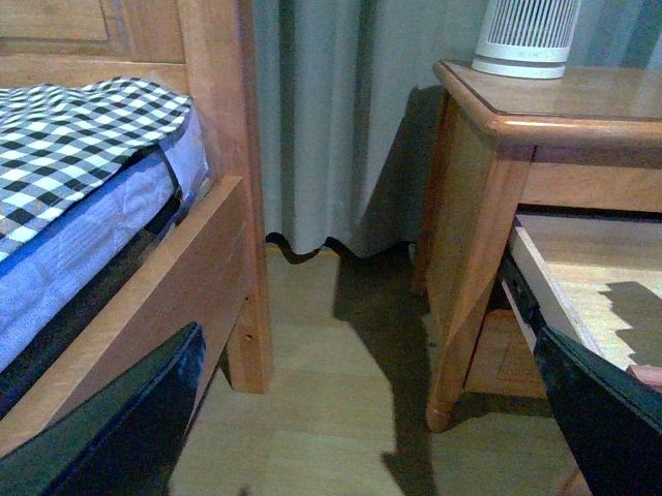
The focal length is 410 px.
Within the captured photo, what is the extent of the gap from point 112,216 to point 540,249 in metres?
0.417

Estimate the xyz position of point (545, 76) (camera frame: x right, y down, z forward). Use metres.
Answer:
(0.306, -0.252, 0.582)

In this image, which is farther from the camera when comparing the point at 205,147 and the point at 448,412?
the point at 448,412

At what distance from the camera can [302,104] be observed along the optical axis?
0.816 meters

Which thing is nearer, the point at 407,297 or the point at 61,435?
the point at 61,435

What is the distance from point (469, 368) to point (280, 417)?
30.2 centimetres

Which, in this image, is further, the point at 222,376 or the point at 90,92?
the point at 222,376

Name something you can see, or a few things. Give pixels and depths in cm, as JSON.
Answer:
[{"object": "checked cover", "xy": [72, 135], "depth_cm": 28.5}]

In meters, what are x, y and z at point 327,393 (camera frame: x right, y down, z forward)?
(-0.005, 0.235, 0.695)

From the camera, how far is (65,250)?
240 mm

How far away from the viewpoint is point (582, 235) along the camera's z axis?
44.2 centimetres

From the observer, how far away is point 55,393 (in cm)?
21.0

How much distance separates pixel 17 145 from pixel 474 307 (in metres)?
0.455

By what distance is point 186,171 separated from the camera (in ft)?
1.264

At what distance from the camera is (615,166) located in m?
0.394

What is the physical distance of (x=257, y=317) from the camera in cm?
57.9

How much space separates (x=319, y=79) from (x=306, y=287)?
1.488ft

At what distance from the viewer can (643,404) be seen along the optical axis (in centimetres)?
7.2
